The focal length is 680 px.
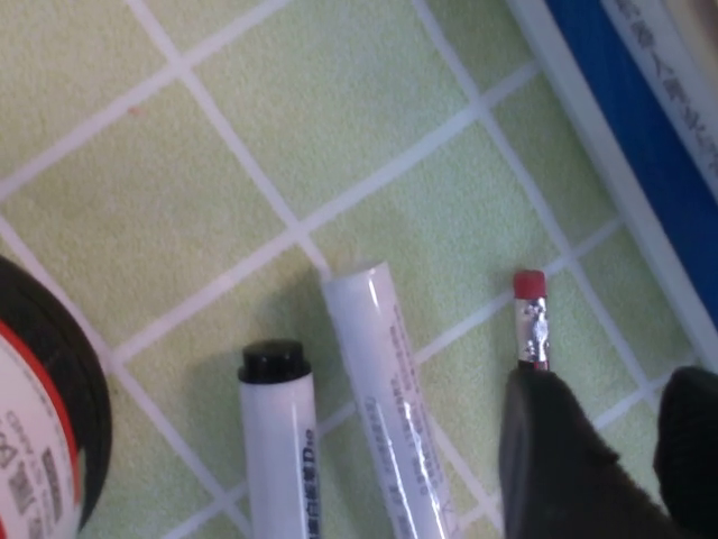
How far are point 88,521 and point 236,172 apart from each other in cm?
8.2

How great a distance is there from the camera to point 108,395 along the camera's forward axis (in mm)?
145

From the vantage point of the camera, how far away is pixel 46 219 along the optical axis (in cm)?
13.8

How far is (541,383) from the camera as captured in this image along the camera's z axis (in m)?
0.110

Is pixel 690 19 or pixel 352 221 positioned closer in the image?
pixel 690 19

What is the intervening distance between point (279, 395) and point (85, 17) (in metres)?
0.083

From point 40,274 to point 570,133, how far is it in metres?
0.117

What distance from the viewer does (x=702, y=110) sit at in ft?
0.415

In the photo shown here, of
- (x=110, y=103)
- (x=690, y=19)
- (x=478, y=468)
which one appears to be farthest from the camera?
(x=478, y=468)

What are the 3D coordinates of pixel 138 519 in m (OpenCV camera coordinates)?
(-0.047, 0.053, 0.150)

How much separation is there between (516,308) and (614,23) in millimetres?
62

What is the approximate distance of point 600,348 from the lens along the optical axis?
16.1 centimetres

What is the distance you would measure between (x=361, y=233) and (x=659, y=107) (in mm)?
64

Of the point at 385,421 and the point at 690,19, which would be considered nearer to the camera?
the point at 690,19

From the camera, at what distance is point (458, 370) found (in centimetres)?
15.6

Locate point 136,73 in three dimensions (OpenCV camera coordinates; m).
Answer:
(-0.043, -0.041, 0.137)

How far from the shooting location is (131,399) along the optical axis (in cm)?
14.6

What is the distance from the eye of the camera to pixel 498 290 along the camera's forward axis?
15.5 cm

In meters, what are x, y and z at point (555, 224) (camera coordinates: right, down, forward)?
(0.046, -0.012, 0.155)

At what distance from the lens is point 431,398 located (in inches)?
6.15

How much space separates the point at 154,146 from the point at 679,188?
4.23 inches

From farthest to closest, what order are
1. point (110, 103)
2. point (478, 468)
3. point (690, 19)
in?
point (478, 468) → point (110, 103) → point (690, 19)
